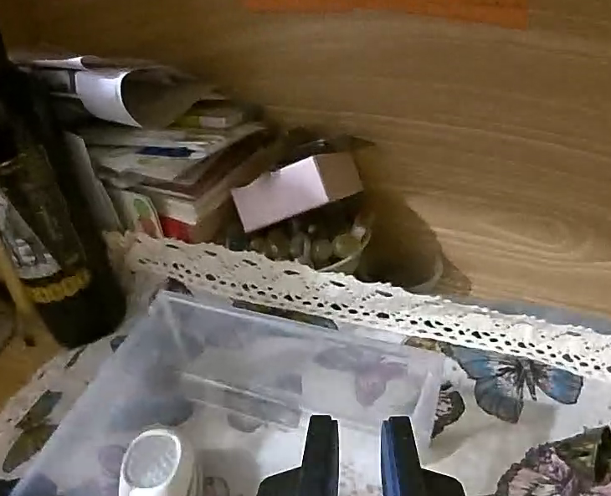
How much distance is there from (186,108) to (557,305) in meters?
0.336

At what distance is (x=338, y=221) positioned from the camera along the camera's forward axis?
0.384 m

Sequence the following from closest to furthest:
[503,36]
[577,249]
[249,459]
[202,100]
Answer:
[249,459], [503,36], [577,249], [202,100]

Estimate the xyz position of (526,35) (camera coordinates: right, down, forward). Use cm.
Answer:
(13.9, -14.2, 29.3)

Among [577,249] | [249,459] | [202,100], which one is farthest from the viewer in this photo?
[202,100]

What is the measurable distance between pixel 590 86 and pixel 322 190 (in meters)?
0.194

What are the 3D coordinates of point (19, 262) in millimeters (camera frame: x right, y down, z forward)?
(-207, 5, 333)

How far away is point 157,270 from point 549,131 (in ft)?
1.008

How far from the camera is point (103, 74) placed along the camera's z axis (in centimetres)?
30.9

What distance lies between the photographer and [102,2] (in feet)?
1.381

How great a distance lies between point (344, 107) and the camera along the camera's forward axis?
384 mm

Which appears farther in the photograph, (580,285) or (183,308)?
(580,285)

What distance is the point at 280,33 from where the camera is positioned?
372 millimetres

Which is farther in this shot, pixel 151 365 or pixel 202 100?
pixel 202 100

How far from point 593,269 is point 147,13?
429 millimetres

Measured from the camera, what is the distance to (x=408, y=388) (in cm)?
25.1

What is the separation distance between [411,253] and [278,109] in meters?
0.160

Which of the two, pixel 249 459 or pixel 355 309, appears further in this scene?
pixel 355 309

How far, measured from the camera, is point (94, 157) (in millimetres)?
351

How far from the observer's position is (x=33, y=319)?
0.416 metres

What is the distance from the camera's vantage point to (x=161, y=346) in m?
0.290

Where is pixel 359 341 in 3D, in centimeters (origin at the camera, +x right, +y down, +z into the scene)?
(2.6, 4.5, 24.7)

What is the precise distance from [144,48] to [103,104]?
140 mm
